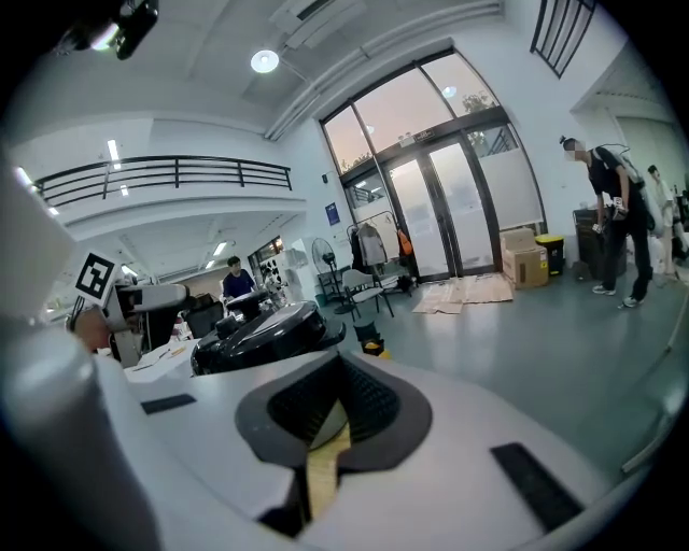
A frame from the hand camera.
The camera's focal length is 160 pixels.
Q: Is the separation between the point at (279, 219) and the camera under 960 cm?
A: yes
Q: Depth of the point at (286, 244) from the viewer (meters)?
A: about 4.620 m
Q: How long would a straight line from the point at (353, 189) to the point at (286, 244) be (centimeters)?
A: about 249.0 cm
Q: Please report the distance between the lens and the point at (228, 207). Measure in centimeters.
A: about 239.1 cm
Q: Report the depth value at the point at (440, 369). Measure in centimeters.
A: about 103.4 cm
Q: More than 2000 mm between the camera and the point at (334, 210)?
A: yes
